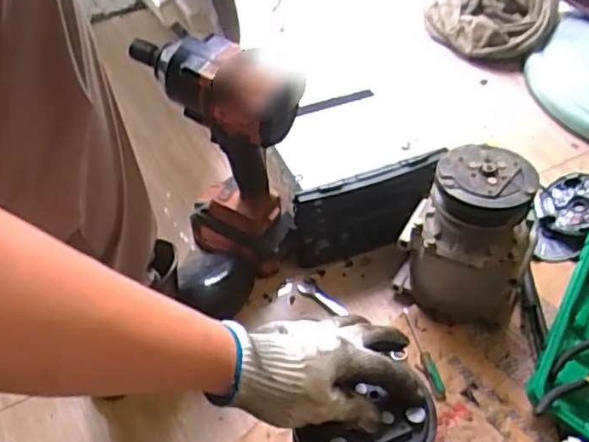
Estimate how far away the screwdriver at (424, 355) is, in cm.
74.9
